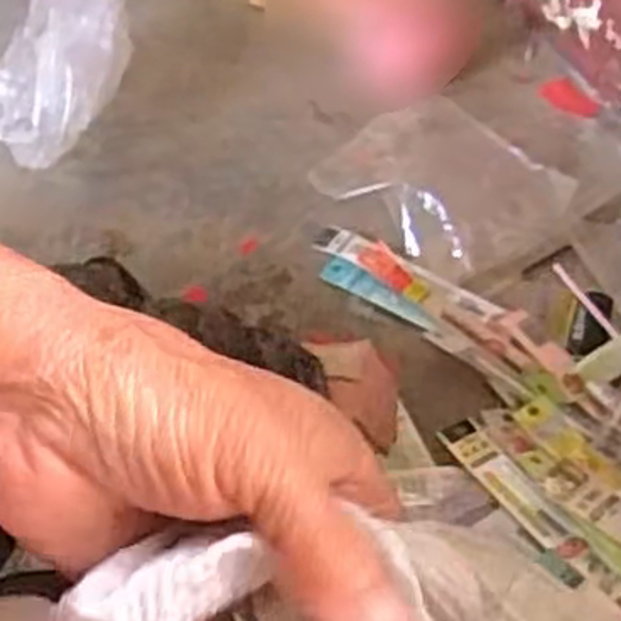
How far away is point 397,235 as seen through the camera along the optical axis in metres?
0.85

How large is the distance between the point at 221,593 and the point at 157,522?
28 millimetres

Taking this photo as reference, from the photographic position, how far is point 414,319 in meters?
0.79

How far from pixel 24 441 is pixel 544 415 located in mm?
497

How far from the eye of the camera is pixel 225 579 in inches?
9.42

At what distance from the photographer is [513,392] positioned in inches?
28.80

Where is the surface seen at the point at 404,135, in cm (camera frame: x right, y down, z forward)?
(8.0, -14.8, 94.2)

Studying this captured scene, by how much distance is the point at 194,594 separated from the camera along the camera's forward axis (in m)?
0.24

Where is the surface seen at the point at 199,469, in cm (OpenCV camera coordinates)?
(-2.4, 3.4, 23.3)

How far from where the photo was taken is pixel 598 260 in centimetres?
83.4

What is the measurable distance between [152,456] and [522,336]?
58.5 centimetres

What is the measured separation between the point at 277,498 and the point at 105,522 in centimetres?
4.9

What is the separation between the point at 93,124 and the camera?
98.5 cm

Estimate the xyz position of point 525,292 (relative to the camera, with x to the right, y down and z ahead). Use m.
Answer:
(0.162, -0.013, 0.825)

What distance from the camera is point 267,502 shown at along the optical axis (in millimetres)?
232

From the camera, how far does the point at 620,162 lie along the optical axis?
2.922 ft

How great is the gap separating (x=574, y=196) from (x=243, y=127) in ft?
0.96
